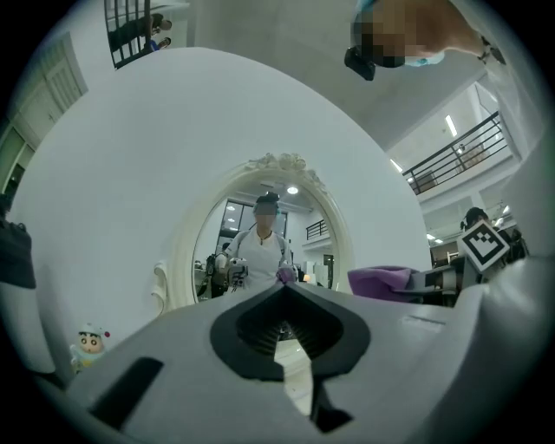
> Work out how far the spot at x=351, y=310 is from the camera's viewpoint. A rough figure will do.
6 cm.
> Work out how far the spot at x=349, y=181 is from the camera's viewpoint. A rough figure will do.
59 cm.
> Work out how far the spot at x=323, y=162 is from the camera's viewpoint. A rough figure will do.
55 cm.
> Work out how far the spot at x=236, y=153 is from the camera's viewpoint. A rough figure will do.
40 cm.
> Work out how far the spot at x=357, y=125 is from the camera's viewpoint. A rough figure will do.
107 cm.
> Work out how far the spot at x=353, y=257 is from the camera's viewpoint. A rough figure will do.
43 cm.
